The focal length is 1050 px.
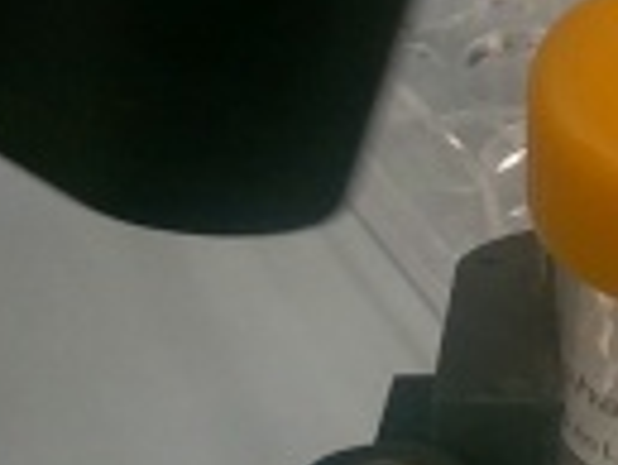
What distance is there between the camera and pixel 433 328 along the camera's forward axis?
8.45 inches

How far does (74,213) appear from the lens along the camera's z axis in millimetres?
261

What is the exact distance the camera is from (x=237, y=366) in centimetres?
22.2

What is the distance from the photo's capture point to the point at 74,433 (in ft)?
0.73

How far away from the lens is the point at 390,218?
23.5 cm

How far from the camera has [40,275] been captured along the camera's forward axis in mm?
251

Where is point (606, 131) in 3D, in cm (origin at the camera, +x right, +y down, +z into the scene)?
(1.5, -0.5, 5.3)

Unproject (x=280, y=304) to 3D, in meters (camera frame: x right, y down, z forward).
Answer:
(-0.005, 0.015, 0.229)

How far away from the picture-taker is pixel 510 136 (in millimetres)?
142

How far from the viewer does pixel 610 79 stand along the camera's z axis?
0.06 metres

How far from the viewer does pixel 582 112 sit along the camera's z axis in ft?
0.18
